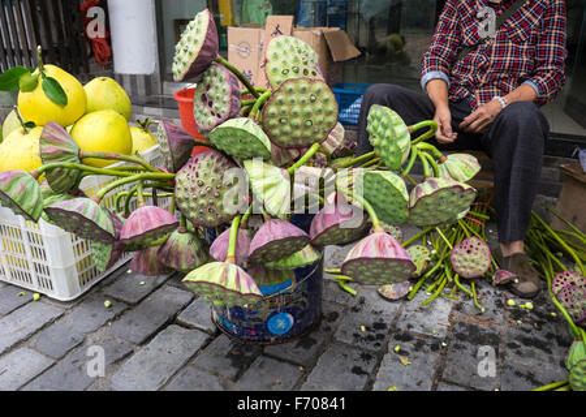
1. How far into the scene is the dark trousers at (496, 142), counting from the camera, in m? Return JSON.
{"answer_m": 1.74}
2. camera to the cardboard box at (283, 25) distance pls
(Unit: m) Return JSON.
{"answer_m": 2.33}
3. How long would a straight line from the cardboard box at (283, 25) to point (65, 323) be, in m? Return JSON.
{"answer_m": 1.35}
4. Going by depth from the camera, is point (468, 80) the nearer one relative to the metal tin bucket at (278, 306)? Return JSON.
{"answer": false}
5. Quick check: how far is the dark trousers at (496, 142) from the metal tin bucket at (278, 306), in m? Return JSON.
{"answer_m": 0.80}
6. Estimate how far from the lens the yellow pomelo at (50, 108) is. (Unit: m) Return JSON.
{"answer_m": 1.62}
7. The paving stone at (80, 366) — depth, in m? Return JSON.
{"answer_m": 1.41}
